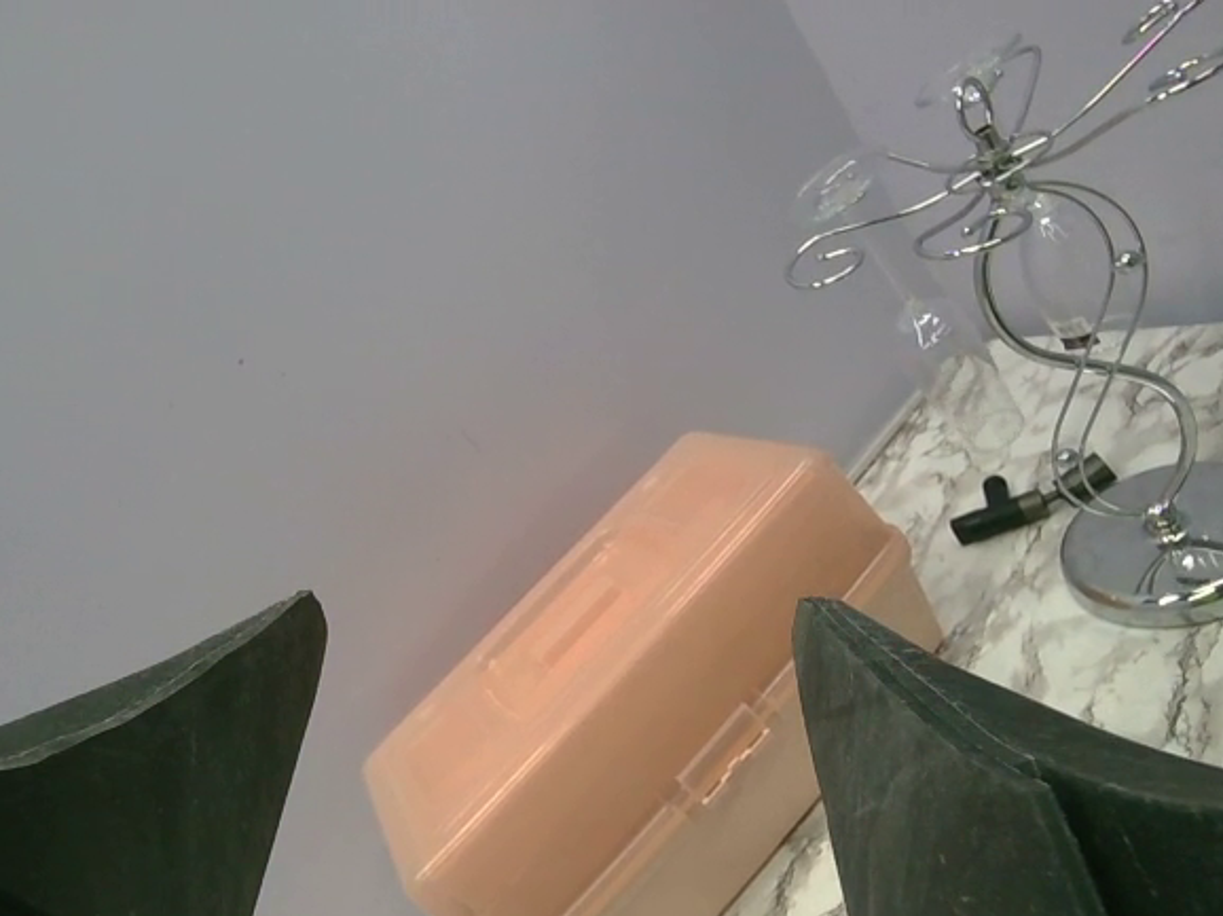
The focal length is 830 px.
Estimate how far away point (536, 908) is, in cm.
53.1
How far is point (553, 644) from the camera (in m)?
0.612
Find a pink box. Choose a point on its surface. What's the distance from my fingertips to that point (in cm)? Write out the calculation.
Where the fingertips would meet: pixel (562, 622), depth: about 14.9 cm
Pink box: pixel (646, 720), depth: about 54.5 cm
Ahead = object depth - fingertip depth = 54.5 - 14.9 = 39.6 cm
Right of the fingertips: about 3.8 cm
Down from the fingertips: about 11.4 cm
Total distance = sqrt(ahead^2 + right^2 + down^2) = sqrt(39.6^2 + 3.8^2 + 11.4^2) = 41.4 cm
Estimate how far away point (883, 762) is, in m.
0.106
